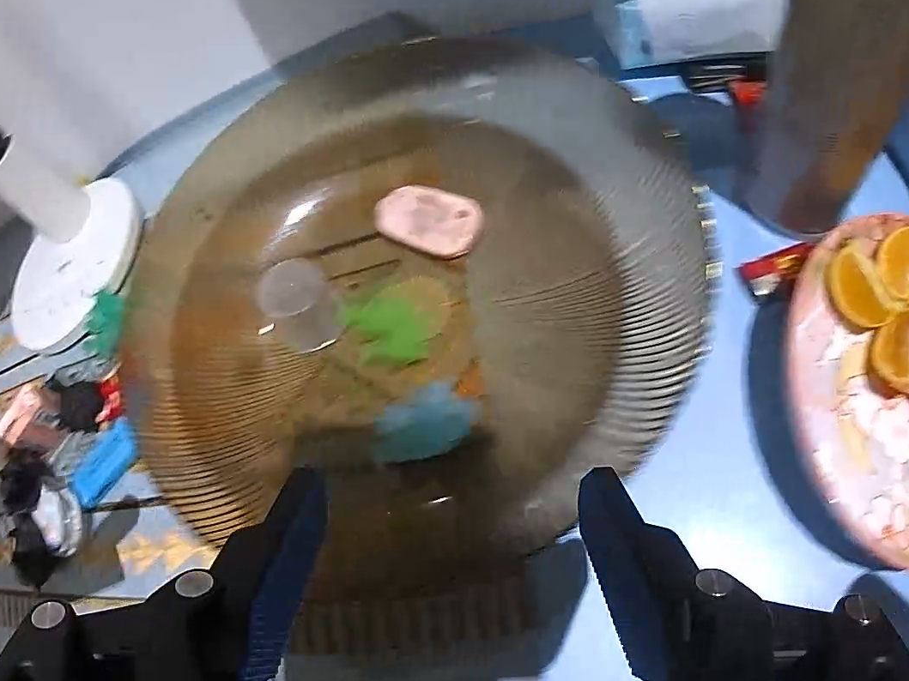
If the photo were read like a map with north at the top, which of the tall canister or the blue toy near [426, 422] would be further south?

The blue toy.

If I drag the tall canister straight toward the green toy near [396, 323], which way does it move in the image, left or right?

Left.

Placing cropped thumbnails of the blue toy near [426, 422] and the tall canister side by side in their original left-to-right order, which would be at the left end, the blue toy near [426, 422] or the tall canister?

The blue toy.

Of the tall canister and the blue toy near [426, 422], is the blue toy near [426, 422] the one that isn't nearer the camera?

Yes.

